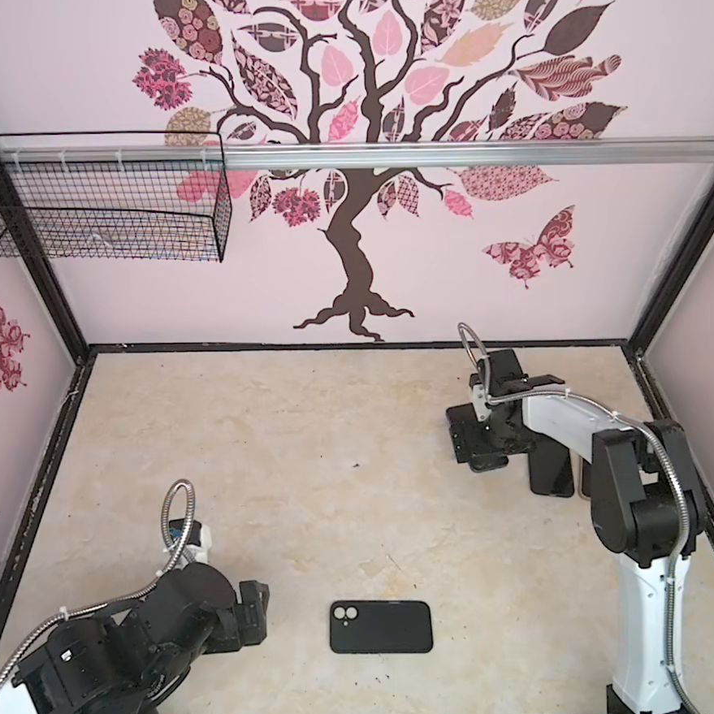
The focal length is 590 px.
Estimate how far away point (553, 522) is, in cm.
98.4
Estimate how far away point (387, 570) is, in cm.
92.6
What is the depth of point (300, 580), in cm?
91.7
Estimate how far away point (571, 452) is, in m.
1.058
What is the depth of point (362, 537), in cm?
96.3
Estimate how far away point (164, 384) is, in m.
1.178
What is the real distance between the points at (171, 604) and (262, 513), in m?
0.481
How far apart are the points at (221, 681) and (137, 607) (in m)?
0.359
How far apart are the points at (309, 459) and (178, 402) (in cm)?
29.2
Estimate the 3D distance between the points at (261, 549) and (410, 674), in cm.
29.5
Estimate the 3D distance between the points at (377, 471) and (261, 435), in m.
0.225
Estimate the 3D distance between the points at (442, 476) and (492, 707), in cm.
37.1
